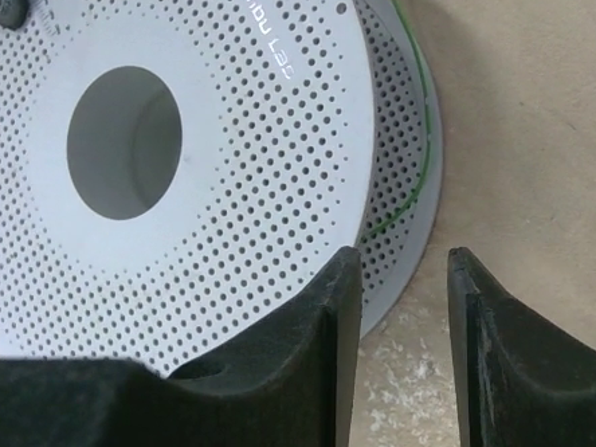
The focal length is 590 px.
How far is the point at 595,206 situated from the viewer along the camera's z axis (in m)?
0.194

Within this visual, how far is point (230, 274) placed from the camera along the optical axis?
19.5 cm

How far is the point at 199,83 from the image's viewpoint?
0.661ft

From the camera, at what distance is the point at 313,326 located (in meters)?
0.094

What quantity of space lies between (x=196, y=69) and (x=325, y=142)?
0.056m

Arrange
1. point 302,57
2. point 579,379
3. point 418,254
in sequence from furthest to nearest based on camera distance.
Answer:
point 418,254 → point 302,57 → point 579,379

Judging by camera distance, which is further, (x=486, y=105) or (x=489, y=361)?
(x=486, y=105)

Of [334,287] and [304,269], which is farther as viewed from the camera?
[304,269]

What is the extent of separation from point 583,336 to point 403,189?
8.8cm

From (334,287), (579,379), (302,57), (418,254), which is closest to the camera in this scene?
(579,379)

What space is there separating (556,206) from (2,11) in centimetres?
22.1

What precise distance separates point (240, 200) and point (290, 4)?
0.063 meters

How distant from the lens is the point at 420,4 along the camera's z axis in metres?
0.228

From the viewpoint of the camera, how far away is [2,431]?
3.6 centimetres

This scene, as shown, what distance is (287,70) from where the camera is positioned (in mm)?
183

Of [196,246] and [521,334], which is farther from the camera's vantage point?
[196,246]

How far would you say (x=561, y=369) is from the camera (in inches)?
2.71

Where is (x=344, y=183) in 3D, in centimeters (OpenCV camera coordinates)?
(1.4, -1.2, 17.3)

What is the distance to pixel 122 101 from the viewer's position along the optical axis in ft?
0.761

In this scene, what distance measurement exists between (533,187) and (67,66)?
7.08 inches

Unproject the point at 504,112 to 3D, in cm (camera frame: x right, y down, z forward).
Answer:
(7.8, -4.2, 21.1)

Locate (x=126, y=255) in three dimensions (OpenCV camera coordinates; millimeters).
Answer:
(-58, 11, 218)

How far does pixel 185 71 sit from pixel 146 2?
0.102 ft
